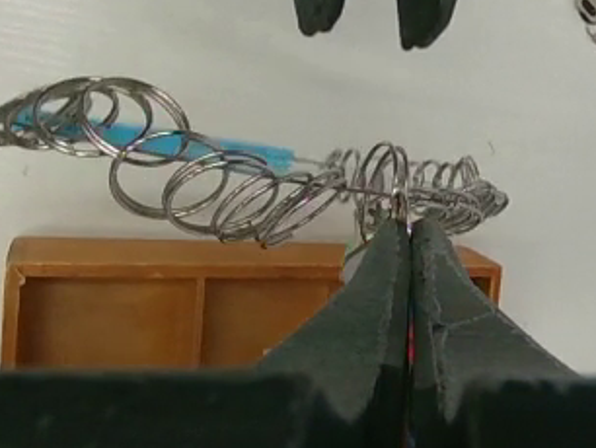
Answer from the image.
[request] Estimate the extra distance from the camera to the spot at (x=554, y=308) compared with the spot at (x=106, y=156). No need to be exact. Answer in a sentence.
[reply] Compared with the spot at (x=106, y=156), the spot at (x=554, y=308) is farther from the lens by 10 cm.
